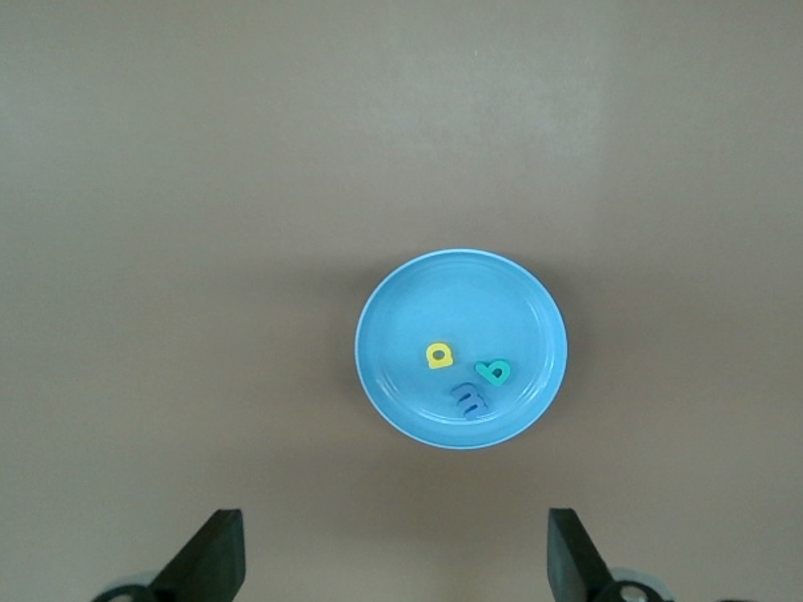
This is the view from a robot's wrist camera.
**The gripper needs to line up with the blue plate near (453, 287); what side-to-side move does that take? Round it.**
right 0.03m

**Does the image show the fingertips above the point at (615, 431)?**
no

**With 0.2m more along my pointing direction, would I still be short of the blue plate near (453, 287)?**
yes

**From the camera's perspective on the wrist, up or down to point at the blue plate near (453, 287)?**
up

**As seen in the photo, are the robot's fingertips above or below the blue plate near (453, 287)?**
below

